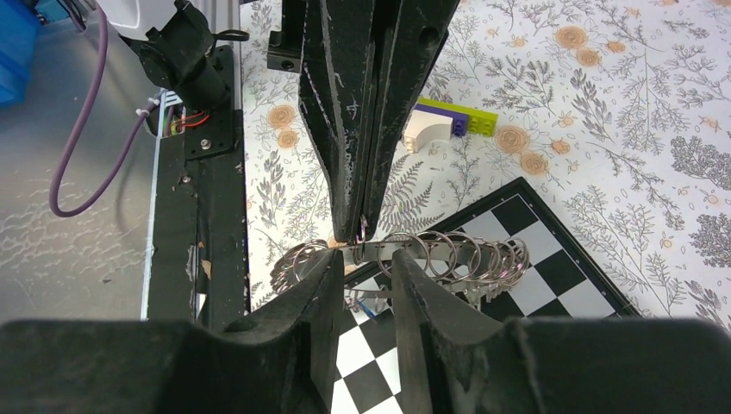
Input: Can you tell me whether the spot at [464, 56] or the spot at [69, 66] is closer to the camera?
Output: spot at [464, 56]
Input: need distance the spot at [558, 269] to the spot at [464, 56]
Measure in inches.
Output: 12.2
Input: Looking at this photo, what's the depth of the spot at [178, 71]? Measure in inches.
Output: 17.0
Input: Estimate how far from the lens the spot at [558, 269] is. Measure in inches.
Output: 14.2
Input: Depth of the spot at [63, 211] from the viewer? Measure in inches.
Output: 18.7
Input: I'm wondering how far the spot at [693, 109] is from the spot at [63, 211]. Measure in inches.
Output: 30.7
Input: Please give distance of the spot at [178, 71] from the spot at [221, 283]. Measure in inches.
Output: 9.9
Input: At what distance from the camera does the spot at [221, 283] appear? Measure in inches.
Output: 16.9
